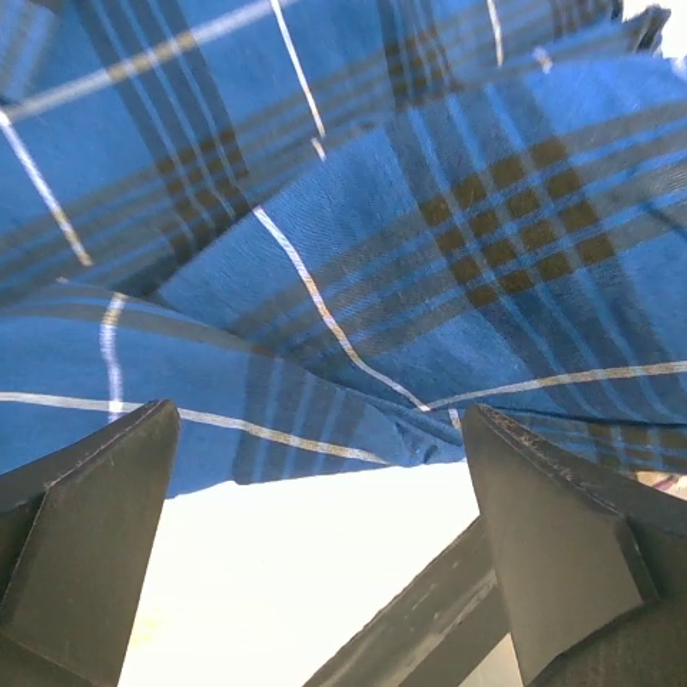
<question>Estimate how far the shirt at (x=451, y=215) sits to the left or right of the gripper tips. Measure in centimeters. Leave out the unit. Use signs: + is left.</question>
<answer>-3.8</answer>
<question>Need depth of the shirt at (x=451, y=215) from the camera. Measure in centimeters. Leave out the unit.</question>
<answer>16.1</answer>
